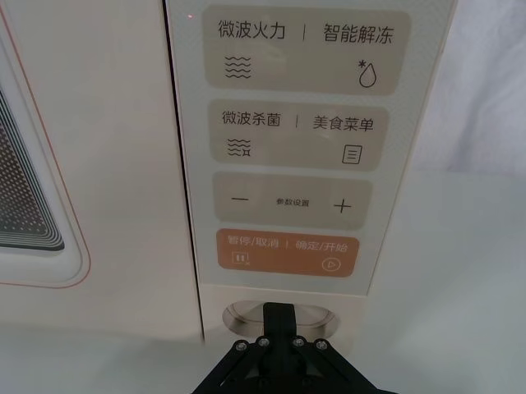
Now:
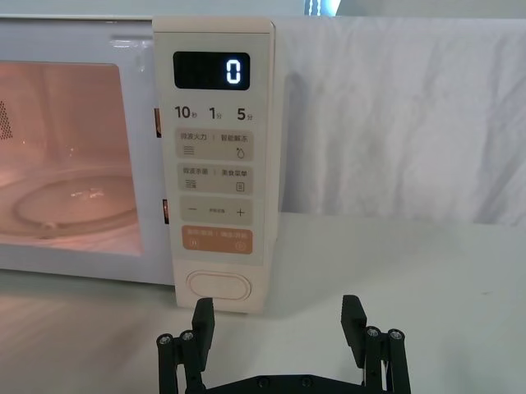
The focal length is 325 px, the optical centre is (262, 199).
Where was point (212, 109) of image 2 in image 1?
out of view
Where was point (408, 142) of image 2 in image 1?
[495, 68]
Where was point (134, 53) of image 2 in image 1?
out of view
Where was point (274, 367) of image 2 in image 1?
out of view
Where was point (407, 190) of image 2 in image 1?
[480, 136]
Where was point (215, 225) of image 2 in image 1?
[286, 229]
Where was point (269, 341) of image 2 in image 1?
out of view
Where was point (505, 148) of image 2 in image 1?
out of view
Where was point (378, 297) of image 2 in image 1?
[502, 308]
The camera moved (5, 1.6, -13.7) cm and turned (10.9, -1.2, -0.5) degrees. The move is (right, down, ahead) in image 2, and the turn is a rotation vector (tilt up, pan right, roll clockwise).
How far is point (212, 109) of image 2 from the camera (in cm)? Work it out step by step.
In image 1: out of view, so can't triangulate
Depth ≈ 22.9 cm
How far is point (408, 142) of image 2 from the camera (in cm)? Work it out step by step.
In image 1: (495, 68)
Lens distortion: small
Without the rotation = (495, 68) rotated by (-10.9, 1.2, 0.5) degrees = (493, 136)
Parallax in x = 493 − 408 = 85 px
Pixels from centre = 493 − 262 = 231 px
Depth = (focal length × move right − pixels from centre × move ahead) ÷ parallax = (325 × 5 − 231 × (-13.7)) ÷ 85 = (1625 − (-3164.7)) ÷ 85 = 4789.7 ÷ 85 = 56.3 cm
